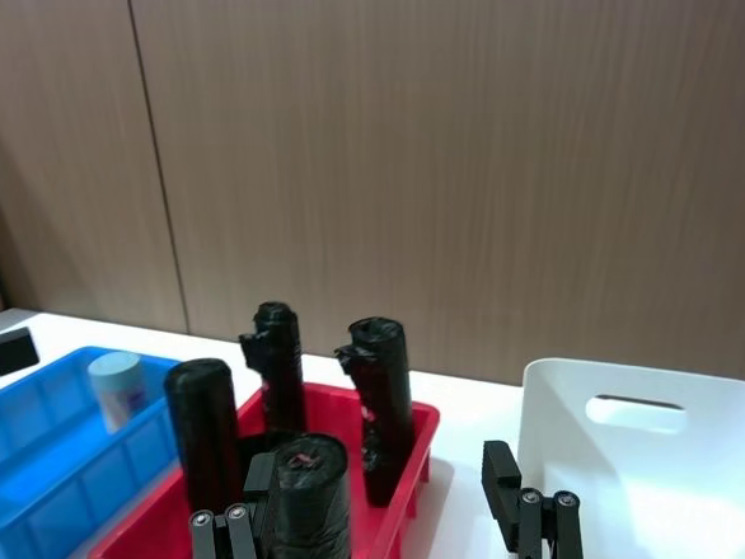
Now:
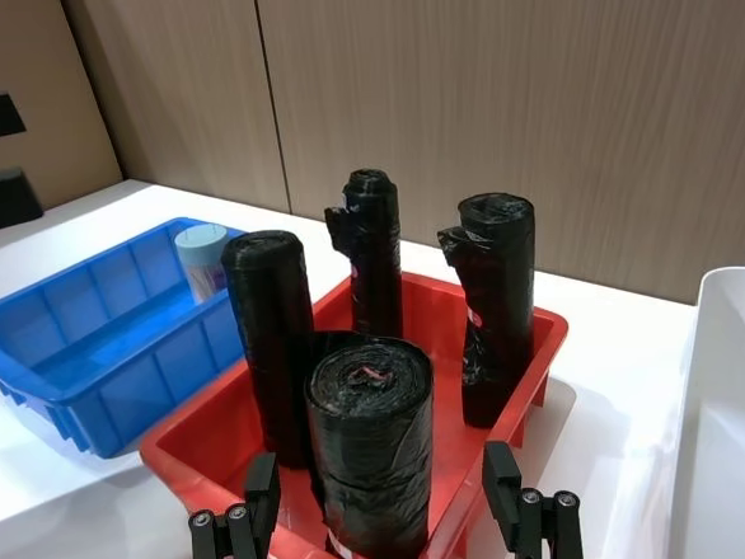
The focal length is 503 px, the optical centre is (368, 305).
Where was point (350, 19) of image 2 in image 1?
[243, 175]
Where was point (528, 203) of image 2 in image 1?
[399, 325]
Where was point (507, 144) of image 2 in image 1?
[378, 271]
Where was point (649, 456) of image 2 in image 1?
hidden
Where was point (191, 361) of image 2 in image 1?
[113, 482]
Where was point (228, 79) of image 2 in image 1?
[128, 218]
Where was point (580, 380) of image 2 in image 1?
[455, 457]
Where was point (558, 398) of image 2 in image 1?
[439, 474]
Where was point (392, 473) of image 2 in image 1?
[325, 530]
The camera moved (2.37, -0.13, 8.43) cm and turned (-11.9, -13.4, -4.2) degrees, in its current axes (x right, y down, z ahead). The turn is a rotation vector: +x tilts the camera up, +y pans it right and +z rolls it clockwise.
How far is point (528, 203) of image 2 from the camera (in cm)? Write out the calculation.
In image 1: (399, 325)
Lens distortion: small
Corrected for the turn = (399, 325) rotated by (11.9, 13.4, 4.2) degrees = (525, 225)
Parallax in y = 225 - 203 = 22 px
Pixels from centre = 225 - 305 = -80 px
Depth = (focal length · move down - pixels from centre · move ahead) / parallax = (503 · (-0.13) - (-80) · 8.43) / 22 = (-65.39 - (-674.4)) / 22 = 609.01 / 22 = 27.7 cm
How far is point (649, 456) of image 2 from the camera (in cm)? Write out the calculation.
In image 1: hidden, so can't triangulate
Depth by eye ≈ 33.5 cm
